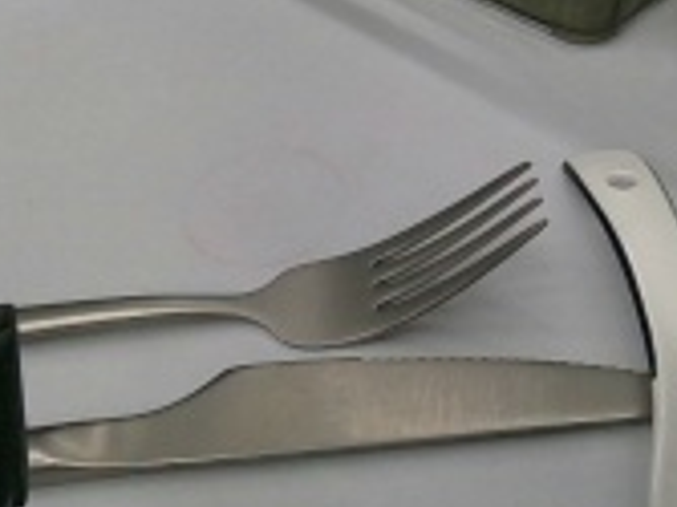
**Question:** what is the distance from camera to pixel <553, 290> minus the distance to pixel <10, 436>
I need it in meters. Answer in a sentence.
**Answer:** I'd say 0.099 meters.

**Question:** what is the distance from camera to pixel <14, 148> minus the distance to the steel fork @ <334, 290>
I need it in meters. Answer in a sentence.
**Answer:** I'd say 0.048 meters.

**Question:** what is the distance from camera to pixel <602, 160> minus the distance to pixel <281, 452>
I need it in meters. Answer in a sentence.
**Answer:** I'd say 0.033 meters.

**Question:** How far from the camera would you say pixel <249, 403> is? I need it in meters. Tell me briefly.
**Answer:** Around 0.169 meters.

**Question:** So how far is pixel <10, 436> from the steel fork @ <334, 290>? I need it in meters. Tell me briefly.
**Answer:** Around 0.108 meters.

